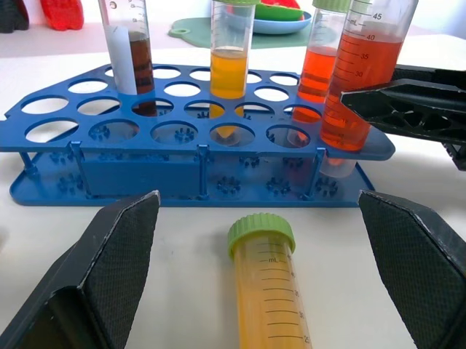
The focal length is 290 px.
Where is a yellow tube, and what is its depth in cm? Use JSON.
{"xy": [274, 290], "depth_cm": 12.5}
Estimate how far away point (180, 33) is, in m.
0.505
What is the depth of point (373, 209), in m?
0.090
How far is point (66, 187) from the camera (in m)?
0.186
